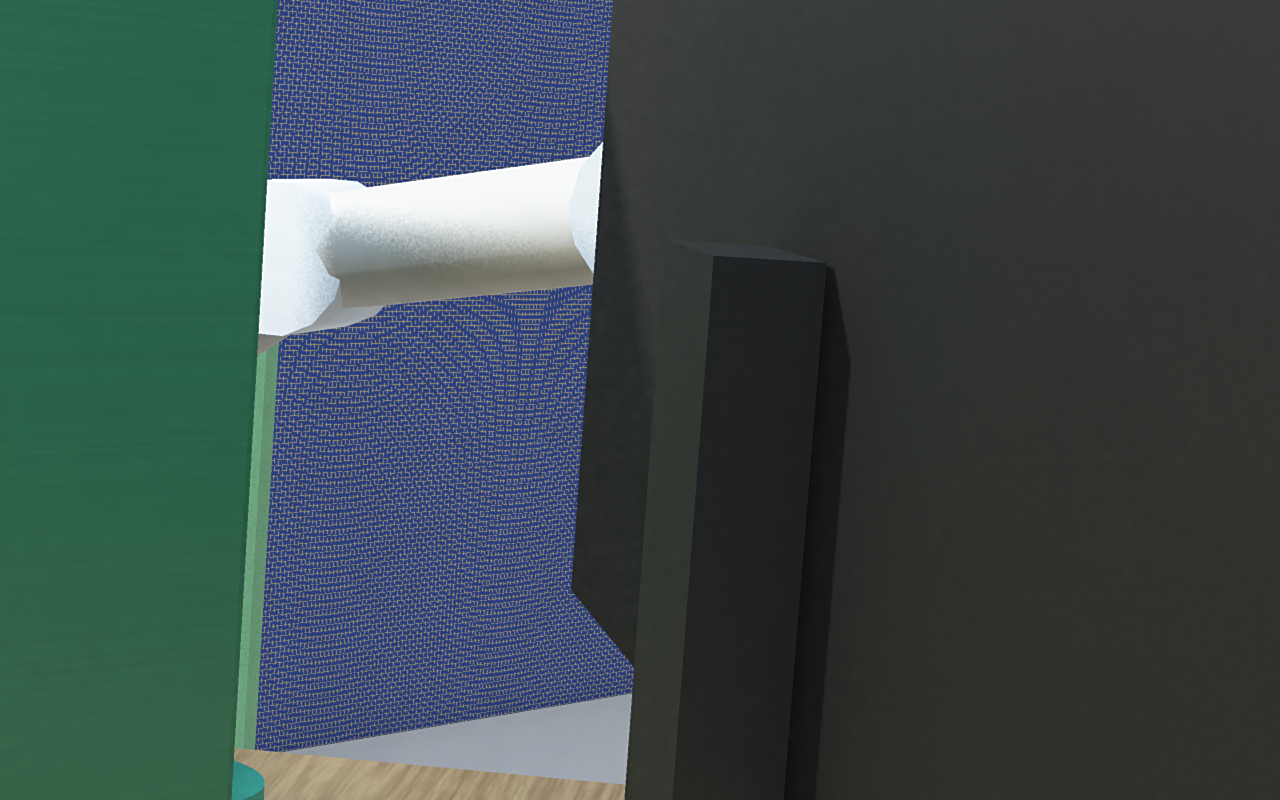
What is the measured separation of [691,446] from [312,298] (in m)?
0.723

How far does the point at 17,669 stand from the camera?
0.906 metres

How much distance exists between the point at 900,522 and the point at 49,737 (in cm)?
46.7

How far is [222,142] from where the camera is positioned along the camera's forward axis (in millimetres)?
934

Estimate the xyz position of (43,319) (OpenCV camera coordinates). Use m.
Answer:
(-0.194, -0.026, 0.896)

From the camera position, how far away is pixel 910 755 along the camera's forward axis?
0.517m

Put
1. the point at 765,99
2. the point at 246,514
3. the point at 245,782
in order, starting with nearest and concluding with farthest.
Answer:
the point at 765,99, the point at 246,514, the point at 245,782

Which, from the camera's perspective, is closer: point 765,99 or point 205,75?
point 765,99

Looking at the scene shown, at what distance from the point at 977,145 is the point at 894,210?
0.175 feet

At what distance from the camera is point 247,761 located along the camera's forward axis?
4.106 ft

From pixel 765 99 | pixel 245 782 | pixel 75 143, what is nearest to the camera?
pixel 765 99

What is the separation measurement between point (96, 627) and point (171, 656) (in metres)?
0.033

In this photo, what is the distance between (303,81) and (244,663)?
1.374 m

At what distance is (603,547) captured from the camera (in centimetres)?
85.4

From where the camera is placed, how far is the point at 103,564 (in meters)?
0.923

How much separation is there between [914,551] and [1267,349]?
163 mm

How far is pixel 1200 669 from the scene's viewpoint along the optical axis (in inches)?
15.04

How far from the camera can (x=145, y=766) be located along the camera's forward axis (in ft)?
3.103

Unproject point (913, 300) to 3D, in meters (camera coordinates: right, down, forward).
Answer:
(0.053, -0.019, 0.531)

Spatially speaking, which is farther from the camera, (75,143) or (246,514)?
(246,514)

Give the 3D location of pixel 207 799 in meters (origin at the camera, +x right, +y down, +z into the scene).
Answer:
(-0.152, 0.140, 0.965)

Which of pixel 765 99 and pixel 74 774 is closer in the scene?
pixel 765 99

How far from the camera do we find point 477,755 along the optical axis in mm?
4721
